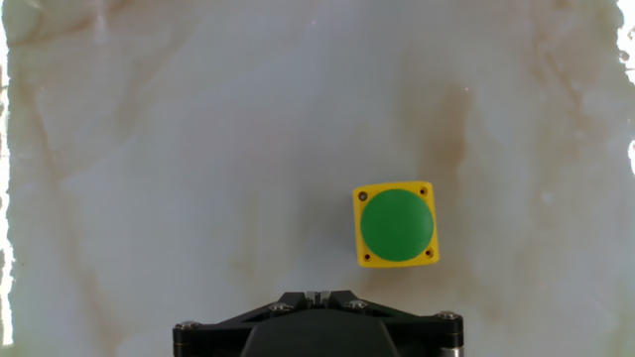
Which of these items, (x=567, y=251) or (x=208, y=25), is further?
(x=208, y=25)

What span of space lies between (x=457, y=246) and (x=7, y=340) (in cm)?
47.7

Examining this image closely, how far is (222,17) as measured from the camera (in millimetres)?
478

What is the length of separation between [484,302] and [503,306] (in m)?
0.018

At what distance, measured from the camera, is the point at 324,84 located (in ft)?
1.527

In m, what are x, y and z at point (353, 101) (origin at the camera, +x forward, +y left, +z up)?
(0.462, -0.033, 0.086)

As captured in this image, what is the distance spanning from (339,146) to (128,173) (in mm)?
223

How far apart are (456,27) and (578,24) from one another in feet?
0.398

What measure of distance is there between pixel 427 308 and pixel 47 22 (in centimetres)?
50.6

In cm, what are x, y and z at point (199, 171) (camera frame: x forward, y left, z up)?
(46.7, 12.7, 1.4)

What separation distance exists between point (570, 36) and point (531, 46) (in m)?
0.040

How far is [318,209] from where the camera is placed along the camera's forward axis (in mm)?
457

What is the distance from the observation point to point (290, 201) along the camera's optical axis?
1.506 feet

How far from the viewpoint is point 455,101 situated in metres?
0.456

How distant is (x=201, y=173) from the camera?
467mm

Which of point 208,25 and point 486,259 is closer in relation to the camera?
point 486,259

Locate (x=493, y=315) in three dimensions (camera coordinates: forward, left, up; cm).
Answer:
(43.9, -16.8, -12.8)

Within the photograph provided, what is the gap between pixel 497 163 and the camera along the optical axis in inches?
17.66

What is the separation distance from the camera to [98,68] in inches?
18.98

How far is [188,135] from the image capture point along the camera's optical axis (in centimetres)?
47.1
